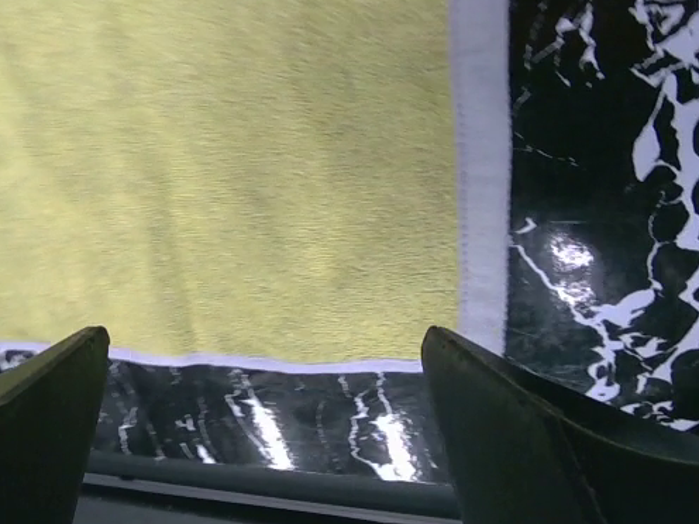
forward TCP travel left to the pale yellow towel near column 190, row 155 = 0.10m.
the pale yellow towel horizontal side vs hand = Left.
